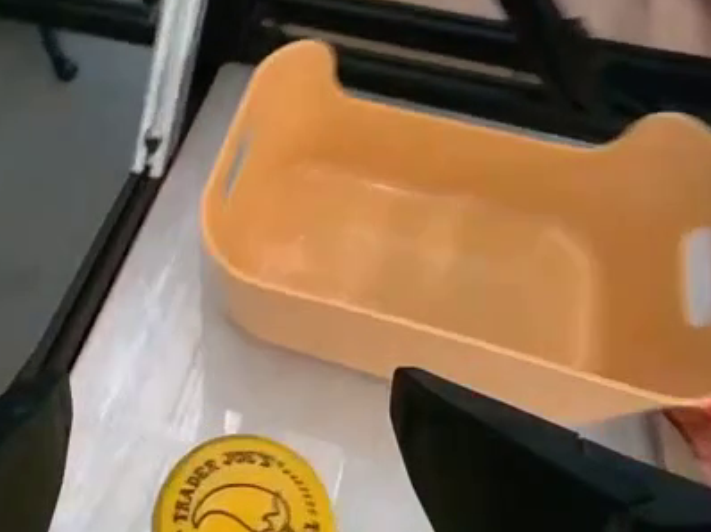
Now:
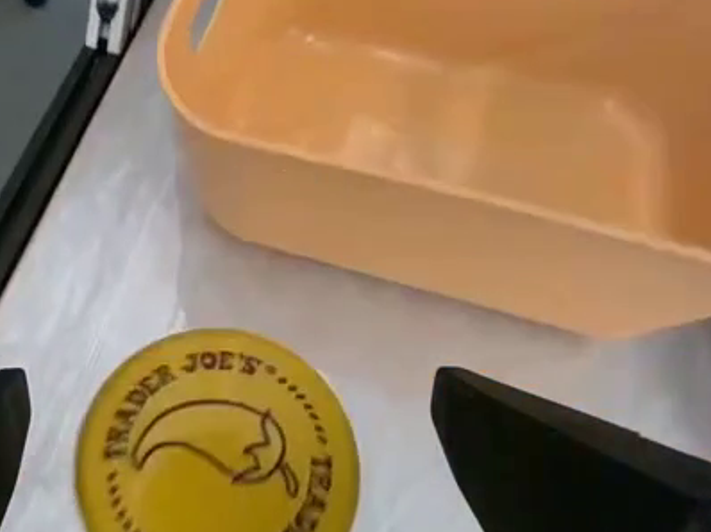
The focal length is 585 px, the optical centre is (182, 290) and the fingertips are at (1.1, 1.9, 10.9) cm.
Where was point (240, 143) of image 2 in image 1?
[263, 284]
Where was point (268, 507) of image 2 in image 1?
out of view
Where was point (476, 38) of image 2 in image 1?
[450, 176]
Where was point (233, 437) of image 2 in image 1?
[255, 508]
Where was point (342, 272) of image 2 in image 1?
[340, 368]
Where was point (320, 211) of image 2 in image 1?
[321, 329]
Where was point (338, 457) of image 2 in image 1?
[323, 523]
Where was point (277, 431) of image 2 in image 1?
[284, 505]
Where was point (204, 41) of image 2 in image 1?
[233, 192]
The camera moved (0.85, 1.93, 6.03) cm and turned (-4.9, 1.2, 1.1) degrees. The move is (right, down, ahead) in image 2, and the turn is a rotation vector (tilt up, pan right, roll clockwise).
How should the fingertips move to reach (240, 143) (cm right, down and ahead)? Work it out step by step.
Match in image 1: (263, 284)
Lens distortion: small
With the camera's turn undone = (263, 284) rotated by (4.9, -1.2, -1.1) degrees = (250, 232)
Parallax in y = 232 − 143 = 89 px
Pixels from centre = 232 − 290 = -58 px
Depth = (focal length × move down − pixels from centre × move ahead) / parallax = (585 × 1.93 − (-58) × 6.03) / 89 = (1129.05 − (-349.74)) / 89 = 1478.79 / 89 = 16.6 cm
Right of the camera = (x − centre x) × depth / focal length = (240 − 182) × 16.6 / 585 = 1.6 cm
Down from the camera = (y − centre y) × depth / focal length = (143 − 290) × 16.6 / 585 = -4.2 cm
Offset = (right, down, depth) − fingertips = (1.6, -4.2, 16.6) − (1.1, 1.9, 10.9) = (0.5, -6.1, 5.7) cm
Between the fingers? no
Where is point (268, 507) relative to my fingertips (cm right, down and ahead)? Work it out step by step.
Match in image 1: out of view, so can't triangulate
Depth by eye ≈ 9.4 cm
Right of the camera = (x − centre x) × depth / focal length = (268 − 182) × 9.4 / 585 = 1.4 cm
Down from the camera = (y − centre y) × depth / focal length = (507 − 290) × 9.4 / 585 = 3.5 cm
Offset = (right, down, depth) − fingertips = (1.4, 3.5, 9.4) − (1.1, 1.9, 10.9) = (0.3, 1.6, -1.5) cm
Between the fingers? maybe
